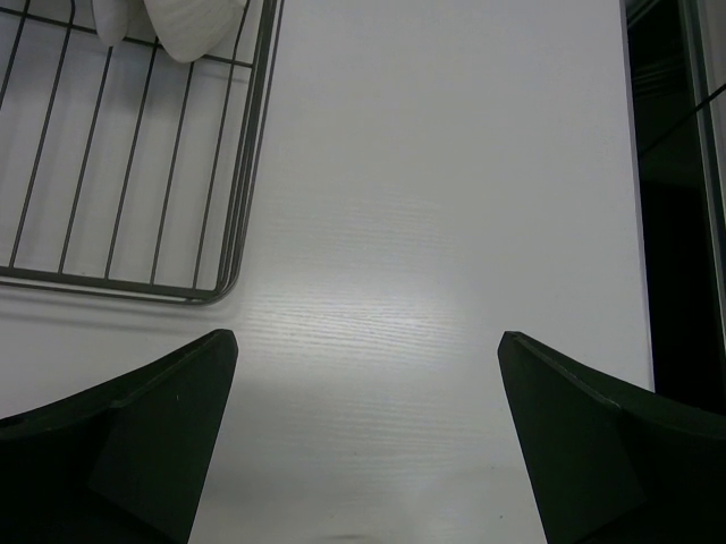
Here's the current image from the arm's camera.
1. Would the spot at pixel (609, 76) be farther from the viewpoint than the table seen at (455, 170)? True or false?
true
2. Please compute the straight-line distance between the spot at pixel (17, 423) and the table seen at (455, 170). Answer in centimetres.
about 38.9 cm
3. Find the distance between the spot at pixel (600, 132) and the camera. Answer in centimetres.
about 46.6 cm
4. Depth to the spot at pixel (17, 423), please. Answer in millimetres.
about 73 mm
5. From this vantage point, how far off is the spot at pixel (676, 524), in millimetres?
about 66 mm
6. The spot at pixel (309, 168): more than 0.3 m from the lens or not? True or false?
true
